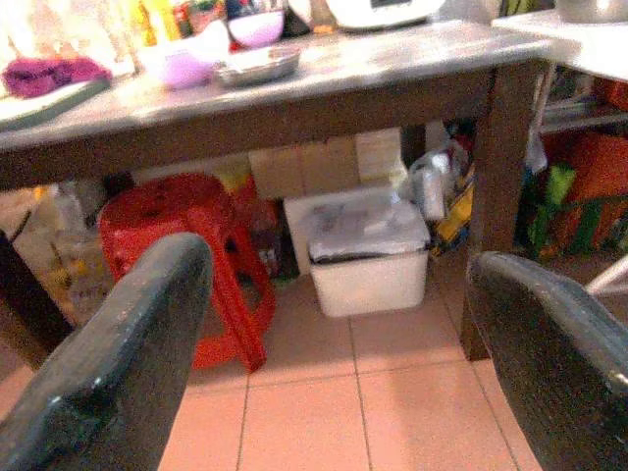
Query: Estimate how far from the lens the white lidded bin near (x=369, y=250) is. Report lengths in meters.
Result: 1.015 m.
Query: Depth check: is pixel (x=412, y=213) in front of the red plastic stool near (x=223, y=277) from the camera's point of view?
Result: No.
Query: I want the one farther from the camera, pixel (x=553, y=220) or pixel (x=295, y=63).
Result: Pixel (x=553, y=220).
Query: How long would a straight line from the red plastic stool near (x=223, y=277) to the white lidded bin near (x=369, y=250) be, in meters?
Result: 0.368 m.
Query: Pick the farther one: pixel (x=603, y=21) or pixel (x=446, y=201).
Result: Pixel (x=446, y=201).
Query: Is pixel (x=534, y=282) nearer to the point the photo was taken from than pixel (x=308, y=377)?
Result: Yes.
